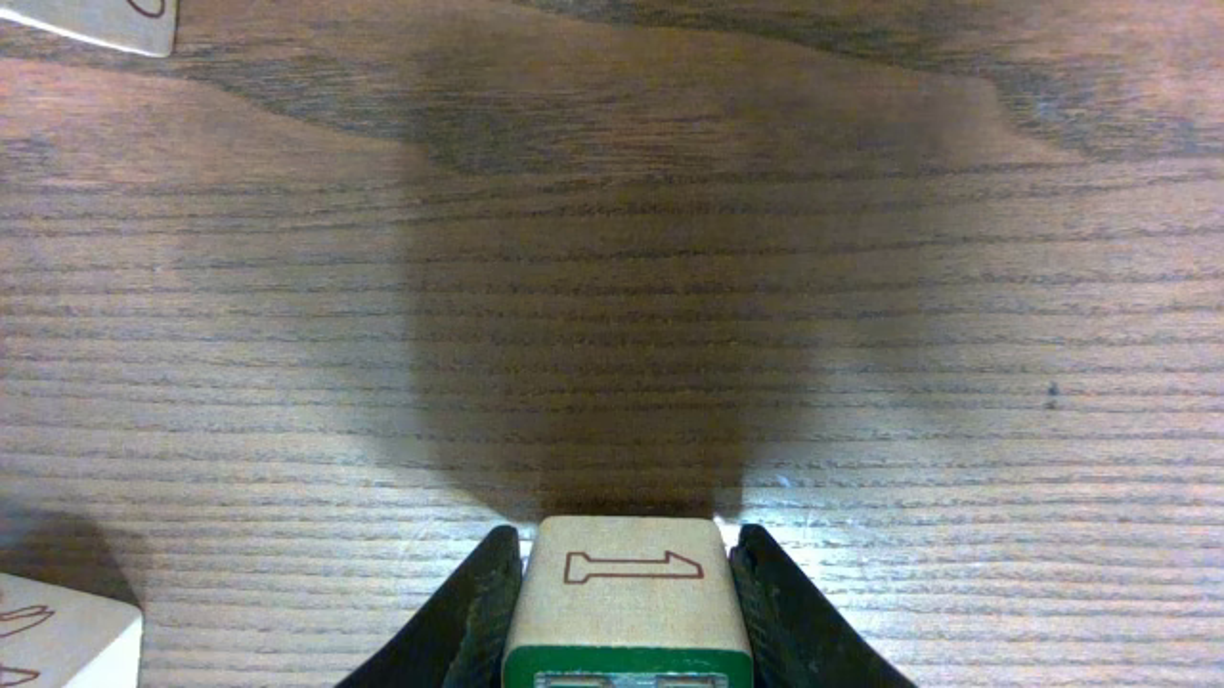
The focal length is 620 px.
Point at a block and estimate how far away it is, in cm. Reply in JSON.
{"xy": [626, 622], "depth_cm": 7.4}
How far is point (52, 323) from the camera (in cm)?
9.6
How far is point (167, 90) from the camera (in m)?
0.086
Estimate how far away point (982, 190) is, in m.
0.088
